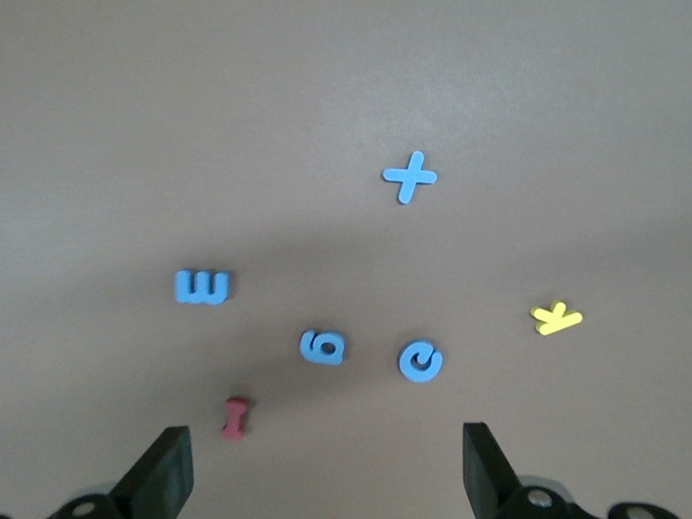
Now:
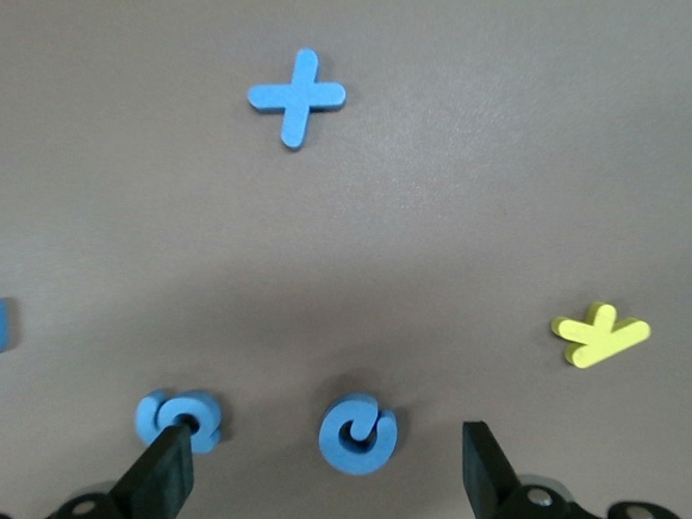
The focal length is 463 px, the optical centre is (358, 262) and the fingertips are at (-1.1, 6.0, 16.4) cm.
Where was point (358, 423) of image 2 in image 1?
[422, 354]
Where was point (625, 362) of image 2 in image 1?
[568, 334]
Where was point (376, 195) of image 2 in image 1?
[445, 232]
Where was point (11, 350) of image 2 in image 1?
[231, 299]
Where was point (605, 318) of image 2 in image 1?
[559, 309]
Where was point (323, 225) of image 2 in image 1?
[415, 246]
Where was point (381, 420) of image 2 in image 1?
[434, 354]
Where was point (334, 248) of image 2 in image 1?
[419, 259]
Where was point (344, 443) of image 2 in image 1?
[413, 365]
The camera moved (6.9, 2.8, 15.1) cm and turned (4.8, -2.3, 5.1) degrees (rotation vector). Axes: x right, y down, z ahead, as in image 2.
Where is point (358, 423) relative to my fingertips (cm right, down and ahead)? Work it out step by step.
In image 1: (422, 354)
Lens distortion: small
Without the rotation = (422, 354) rotated by (-4.8, 2.3, -5.1) degrees = (452, 389)
Disparity in x = 452 - 358 = 94 px
Pixels from centre = 452 - 358 = 94 px
Depth = (focal length × move right - pixels from centre × move ahead) / disparity = (463 × 6.9 - 94 × 15.1) / 94 = (3194.7 - 1419.4) / 94 = 1775.3 / 94 = 18.9 cm
Right of the camera = (x - centre x) × depth / focal length = (358 - 358) × 18.9 / 463 = 0.0 cm
Down from the camera = (y - centre y) × depth / focal length = (423 - 262) × 18.9 / 463 = 6.6 cm
From the fingertips = (right, down, depth) - fingertips = (0.0, 6.6, 18.9) - (-1.1, 6.0, 16.4) = (1.1, 0.6, 2.5) cm
Between the fingers? no
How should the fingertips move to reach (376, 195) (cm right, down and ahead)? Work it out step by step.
In image 1: (445, 232)
Lens distortion: small
Without the rotation = (445, 232) rotated by (-4.8, 2.3, -5.1) degrees = (463, 262)
Disparity in x = 463 - 376 = 87 px
Pixels from centre = 463 - 358 = 105 px
Depth = (focal length × move right - pixels from centre × move ahead) / disparity = (463 × 6.9 - 105 × 15.1) / 87 = (3194.7 - 1585.5) / 87 = 1609.2 / 87 = 18.5 cm
Right of the camera = (x - centre x) × depth / focal length = (376 - 358) × 18.5 / 463 = 0.7 cm
Down from the camera = (y - centre y) × depth / focal length = (195 - 262) × 18.5 / 463 = -2.7 cm
From the fingertips = (right, down, depth) - fingertips = (0.7, -2.7, 18.5) - (-1.1, 6.0, 16.4) = (1.8, -8.7, 2.1) cm
Between the fingers? no
